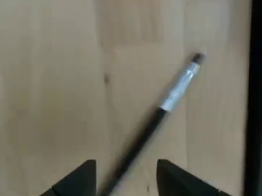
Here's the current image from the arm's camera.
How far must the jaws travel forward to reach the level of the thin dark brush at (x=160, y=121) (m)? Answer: ~0.031 meters
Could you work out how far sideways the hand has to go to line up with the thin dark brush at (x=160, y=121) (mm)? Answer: right: 24 millimeters
